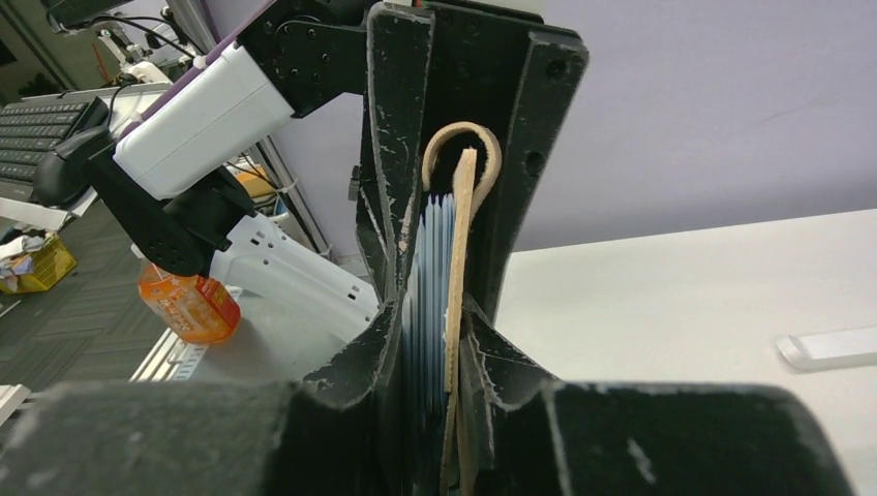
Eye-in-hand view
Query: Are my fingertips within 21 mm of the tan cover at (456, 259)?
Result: No.
